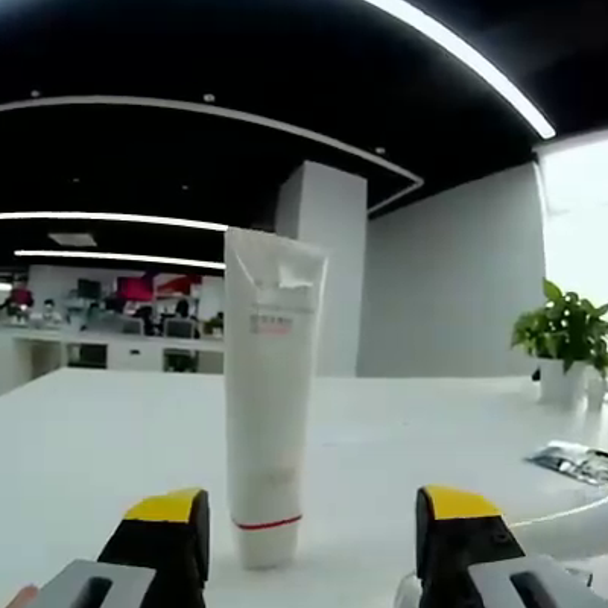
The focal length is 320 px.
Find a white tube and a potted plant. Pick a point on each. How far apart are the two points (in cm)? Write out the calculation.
White tube: at (274, 272), depth ≈ 15.7 cm
Potted plant: at (567, 332), depth ≈ 72.1 cm
Difference in the image plane ≈ 79.5 cm
Depth difference = 72.1 - 15.7 = 56.4 cm
Straight-line distance = √(difference in the image plane² + depth difference²) = √(79.5² + 56.4²) = 97.5 cm
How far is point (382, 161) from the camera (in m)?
2.751
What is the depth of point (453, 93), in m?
1.726
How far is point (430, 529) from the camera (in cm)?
7.6
